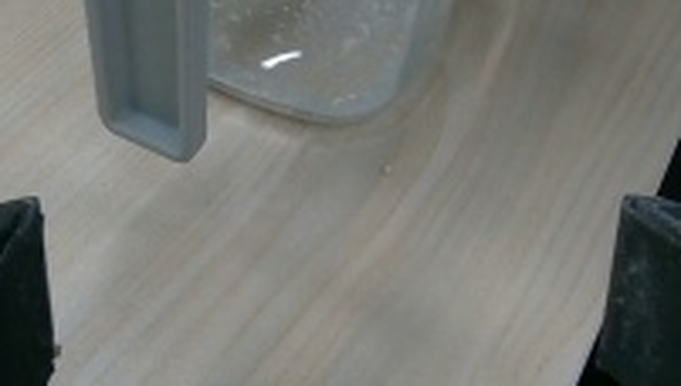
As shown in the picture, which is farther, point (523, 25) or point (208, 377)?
point (523, 25)

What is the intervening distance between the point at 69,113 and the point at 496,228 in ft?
0.343

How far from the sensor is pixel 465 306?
0.156 m

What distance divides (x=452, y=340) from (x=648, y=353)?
62 mm

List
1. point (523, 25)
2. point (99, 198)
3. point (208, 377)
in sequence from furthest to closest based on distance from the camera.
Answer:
1. point (523, 25)
2. point (99, 198)
3. point (208, 377)

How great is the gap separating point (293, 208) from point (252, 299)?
25mm

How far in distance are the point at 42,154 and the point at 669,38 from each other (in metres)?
0.172

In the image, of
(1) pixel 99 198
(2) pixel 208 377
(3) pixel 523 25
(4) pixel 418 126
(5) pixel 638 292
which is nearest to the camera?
(5) pixel 638 292

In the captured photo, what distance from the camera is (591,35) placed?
0.212 meters

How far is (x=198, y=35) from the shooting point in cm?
12.1

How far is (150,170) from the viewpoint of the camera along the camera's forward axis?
0.167m

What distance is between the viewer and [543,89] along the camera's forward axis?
197 mm

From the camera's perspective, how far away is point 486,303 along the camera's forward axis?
157mm

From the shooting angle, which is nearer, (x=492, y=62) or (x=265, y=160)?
(x=265, y=160)

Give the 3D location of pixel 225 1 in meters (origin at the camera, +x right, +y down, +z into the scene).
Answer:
(-0.025, -0.041, 0.157)

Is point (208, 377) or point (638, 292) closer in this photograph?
point (638, 292)

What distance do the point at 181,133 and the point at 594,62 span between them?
0.404 ft

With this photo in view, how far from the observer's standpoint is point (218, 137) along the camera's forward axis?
6.89 inches

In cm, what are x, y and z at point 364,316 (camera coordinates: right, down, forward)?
(0.4, 2.5, 15.2)

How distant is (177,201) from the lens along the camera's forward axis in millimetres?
163

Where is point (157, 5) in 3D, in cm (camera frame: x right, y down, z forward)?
(-3.1, -3.1, 11.9)

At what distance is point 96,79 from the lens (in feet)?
0.441

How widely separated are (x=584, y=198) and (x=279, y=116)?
74 mm
